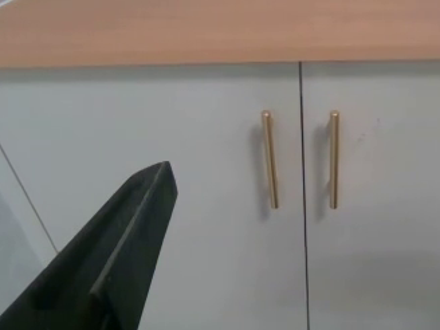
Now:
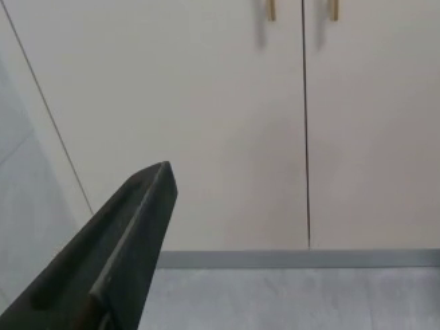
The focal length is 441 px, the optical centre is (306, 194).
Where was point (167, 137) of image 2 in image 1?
[173, 281]
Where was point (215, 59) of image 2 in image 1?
[220, 227]
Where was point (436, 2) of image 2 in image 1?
[431, 187]
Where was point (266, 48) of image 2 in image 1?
[268, 219]
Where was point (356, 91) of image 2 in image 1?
[354, 250]
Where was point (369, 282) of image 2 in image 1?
out of view
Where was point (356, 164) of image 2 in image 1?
[354, 301]
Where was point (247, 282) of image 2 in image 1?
out of view
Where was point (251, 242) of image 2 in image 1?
out of view
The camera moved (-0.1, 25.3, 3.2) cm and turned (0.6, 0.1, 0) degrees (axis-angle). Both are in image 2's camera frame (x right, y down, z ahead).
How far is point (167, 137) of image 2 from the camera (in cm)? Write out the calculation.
Same point in image 1: (173, 281)
Lens distortion: small
Corrected for the turn = (173, 281) rotated by (-0.6, -0.1, 0) degrees = (172, 286)
Shift in y = 286 - 137 = 149 px
Pixels from centre = 286 - 194 = 92 px
Depth = (focal length × move down - pixels from centre × move ahead) / shift = (441 × 25.3 - 92 × 3.2) / 149 = (11157.3 - 294.4) / 149 = 10862.9 / 149 = 72.9 cm
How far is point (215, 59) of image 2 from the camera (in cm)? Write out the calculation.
Same point in image 1: (220, 227)
Lens distortion: small
Corrected for the turn = (220, 227) rotated by (-0.6, -0.1, 0) degrees = (219, 232)
Shift in y = 232 - 59 = 173 px
Pixels from centre = 232 - 194 = 38 px
Depth = (focal length × move down - pixels from centre × move ahead) / shift = (441 × 25.3 - 38 × 3.2) / 173 = (11157.3 - 121.6) / 173 = 11035.7 / 173 = 63.8 cm
